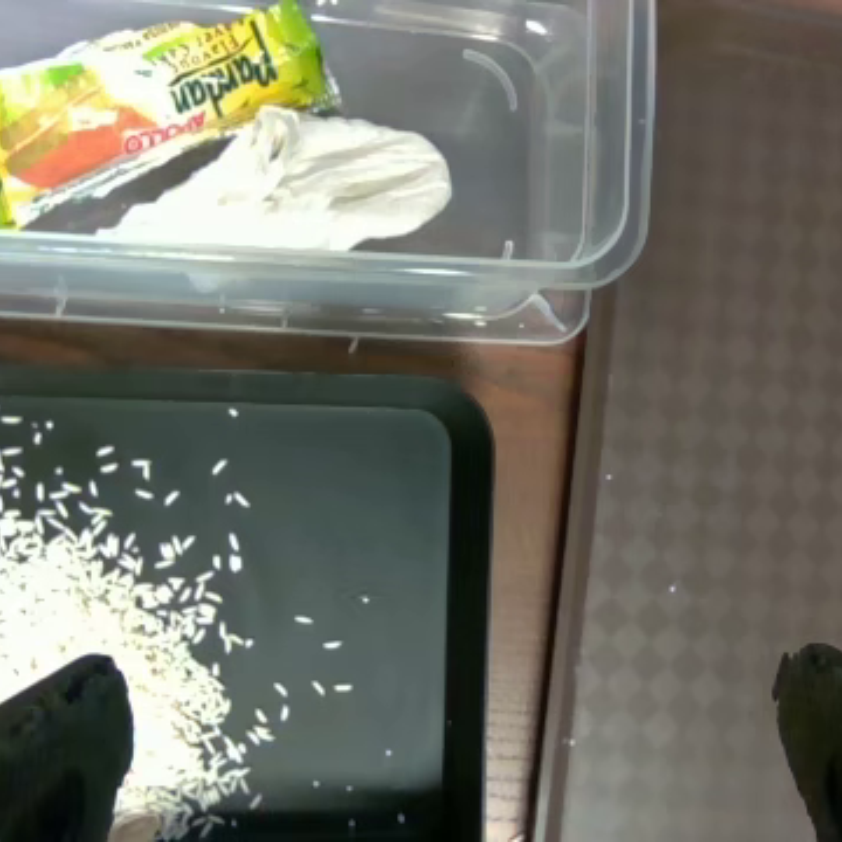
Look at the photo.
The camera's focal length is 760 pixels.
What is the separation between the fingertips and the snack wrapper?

26.4 cm

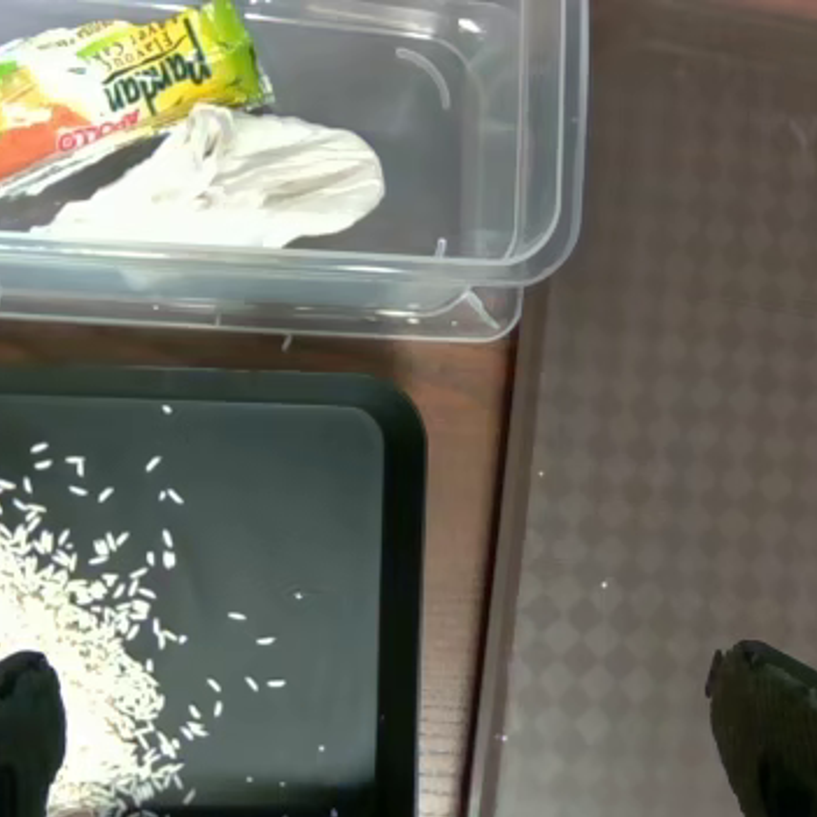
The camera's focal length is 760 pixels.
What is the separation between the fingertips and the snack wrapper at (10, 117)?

26.4 cm

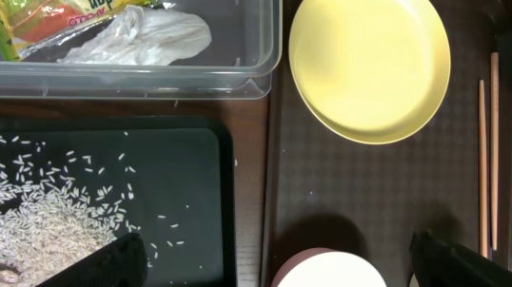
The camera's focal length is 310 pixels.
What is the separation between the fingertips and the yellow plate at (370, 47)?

29.8 cm

